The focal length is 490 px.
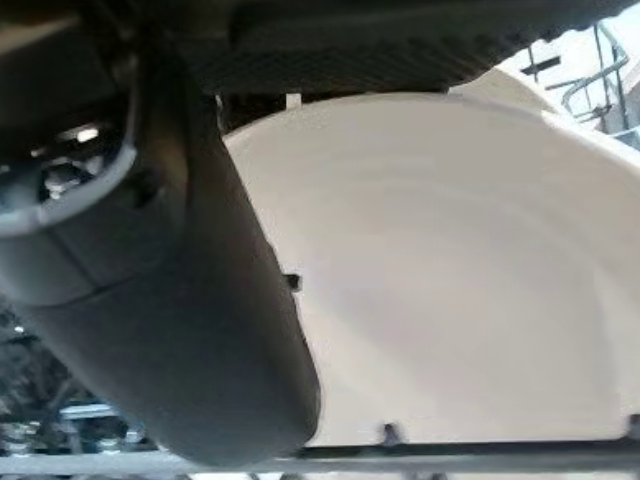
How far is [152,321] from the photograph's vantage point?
62 millimetres

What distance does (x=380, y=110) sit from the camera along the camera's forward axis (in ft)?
0.358

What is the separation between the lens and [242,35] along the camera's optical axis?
0.065 meters

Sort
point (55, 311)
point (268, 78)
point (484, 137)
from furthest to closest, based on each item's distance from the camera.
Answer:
point (484, 137), point (268, 78), point (55, 311)

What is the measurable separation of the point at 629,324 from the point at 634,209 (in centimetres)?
3.1

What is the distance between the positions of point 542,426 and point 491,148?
82 mm

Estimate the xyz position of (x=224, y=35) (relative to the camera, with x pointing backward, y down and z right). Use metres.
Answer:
(-0.065, -0.026, -0.012)

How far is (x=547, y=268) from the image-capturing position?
134 millimetres

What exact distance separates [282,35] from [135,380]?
5.0cm

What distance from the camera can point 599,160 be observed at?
0.376ft

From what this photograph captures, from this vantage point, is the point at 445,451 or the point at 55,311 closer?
the point at 55,311

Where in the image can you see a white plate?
[527,295]

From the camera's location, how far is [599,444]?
0.318ft

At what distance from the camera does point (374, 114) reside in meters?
0.110

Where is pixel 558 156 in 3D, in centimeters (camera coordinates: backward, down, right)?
(-11.6, -1.8, 5.2)

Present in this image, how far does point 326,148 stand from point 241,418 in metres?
0.064

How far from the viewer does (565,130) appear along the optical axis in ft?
0.367

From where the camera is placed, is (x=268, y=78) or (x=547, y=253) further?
(x=547, y=253)
